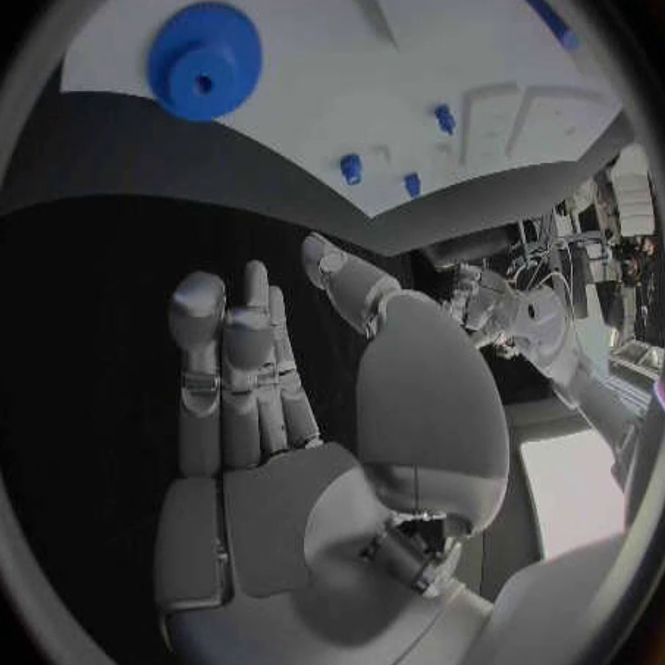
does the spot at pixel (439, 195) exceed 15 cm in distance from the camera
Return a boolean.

true

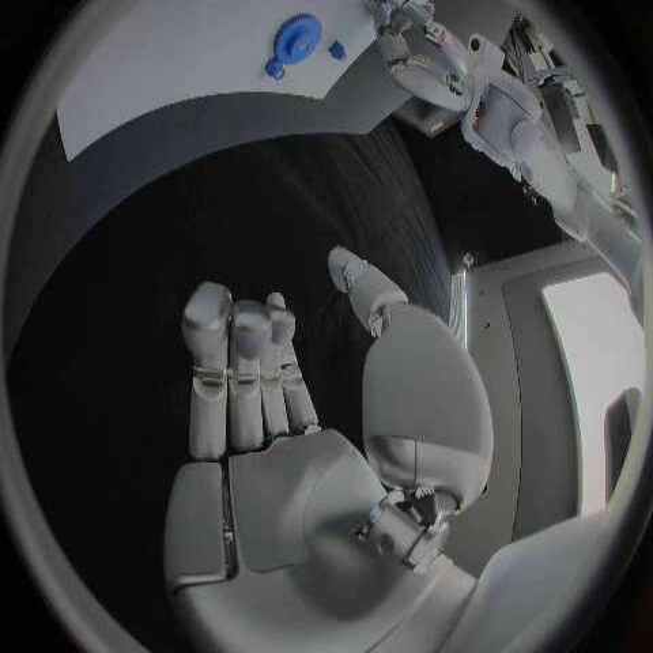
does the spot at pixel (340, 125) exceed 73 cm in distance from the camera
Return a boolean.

false

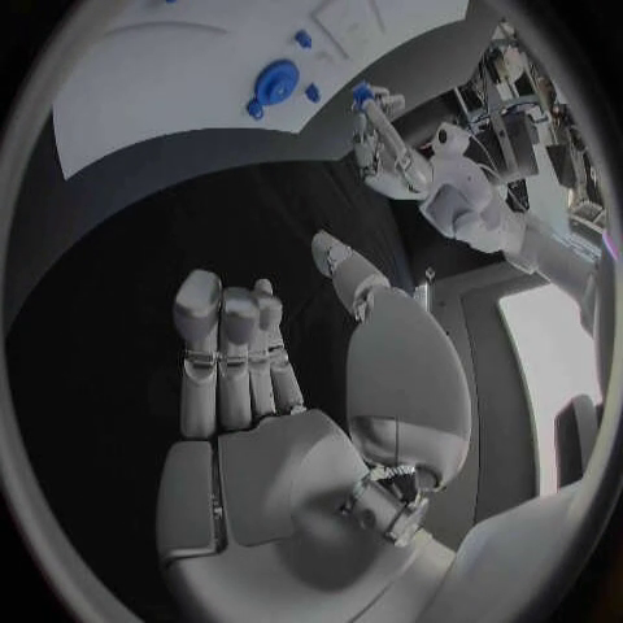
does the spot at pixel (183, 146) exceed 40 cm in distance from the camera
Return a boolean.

false

